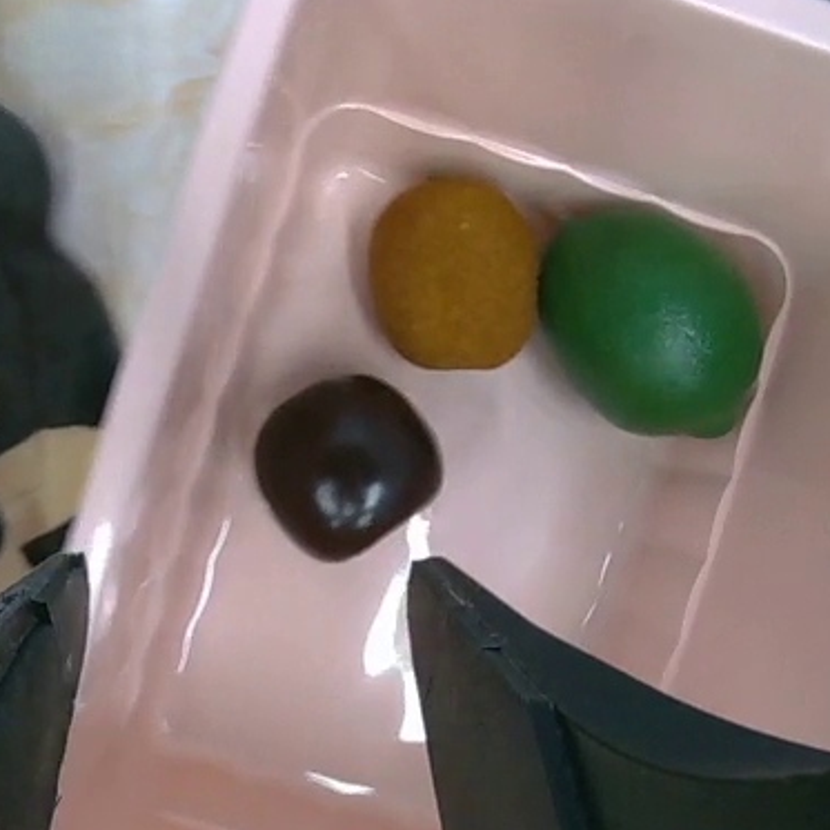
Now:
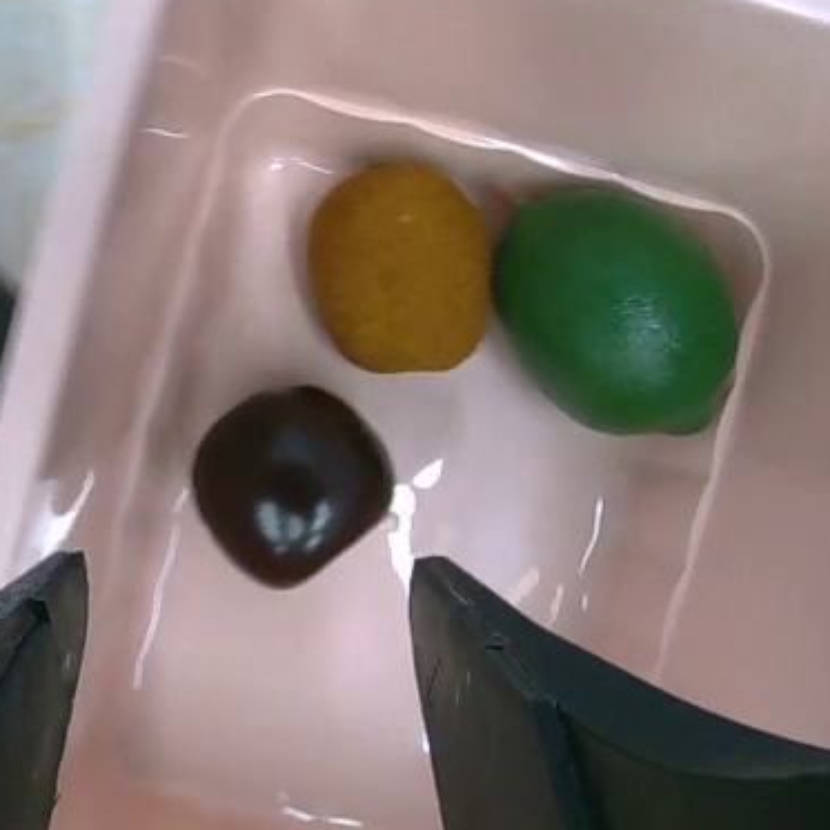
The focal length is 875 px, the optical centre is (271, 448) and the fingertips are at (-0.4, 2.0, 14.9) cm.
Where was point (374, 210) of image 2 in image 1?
[437, 218]
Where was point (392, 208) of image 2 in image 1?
[453, 216]
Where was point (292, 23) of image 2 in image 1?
[378, 45]
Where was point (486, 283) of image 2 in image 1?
[533, 289]
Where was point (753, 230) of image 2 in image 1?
[777, 253]
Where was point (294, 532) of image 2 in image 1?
[348, 510]
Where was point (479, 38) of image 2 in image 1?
[547, 65]
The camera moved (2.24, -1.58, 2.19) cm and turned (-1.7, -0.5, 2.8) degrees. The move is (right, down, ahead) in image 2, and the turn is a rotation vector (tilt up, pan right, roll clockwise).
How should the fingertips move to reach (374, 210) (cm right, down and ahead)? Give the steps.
Match in image 1: (437, 218)
Lens distortion: small
Without the rotation = (437, 218) rotated by (1.7, 0.5, -2.8) degrees = (434, 181)
Shift in x = 434 - 374 = 60 px
Pixels from centre = 434 - 271 = 163 px
Depth = (focal length × move right - pixels from centre × move ahead) / shift = (875 × 2.24 - 163 × 2.19) / 60 = (1960 - 356.97) / 60 = 1603.03 / 60 = 26.7 cm
Right of the camera = (x - centre x) × depth / focal length = (374 - 271) × 26.7 / 875 = 3.1 cm
Down from the camera = (y - centre y) × depth / focal length = (210 - 448) × 26.7 / 875 = -7.3 cm
From the fingertips = (right, down, depth) - fingertips = (3.1, -7.3, 26.7) - (-0.4, 2.0, 14.9) = (3.5, -9.3, 11.8) cm
Between the fingers? no
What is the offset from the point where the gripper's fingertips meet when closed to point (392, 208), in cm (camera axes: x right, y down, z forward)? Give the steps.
Match in image 1: (453, 216)
Lens distortion: small
Without the rotation = (453, 216) rotated by (1.7, 0.5, -2.8) degrees = (450, 179)
Shift in x = 450 - 392 = 58 px
Pixels from centre = 450 - 271 = 179 px
Depth = (focal length × move right - pixels from centre × move ahead) / shift = (875 × 2.24 - 179 × 2.19) / 58 = (1960 - 392.01) / 58 = 1567.99 / 58 = 27.0 cm
Right of the camera = (x - centre x) × depth / focal length = (392 - 271) × 27.0 / 875 = 3.7 cm
Down from the camera = (y - centre y) × depth / focal length = (208 - 448) × 27.0 / 875 = -7.4 cm
From the fingertips = (right, down, depth) - fingertips = (3.7, -7.4, 27.0) - (-0.4, 2.0, 14.9) = (4.1, -9.4, 12.1) cm
Between the fingers? no
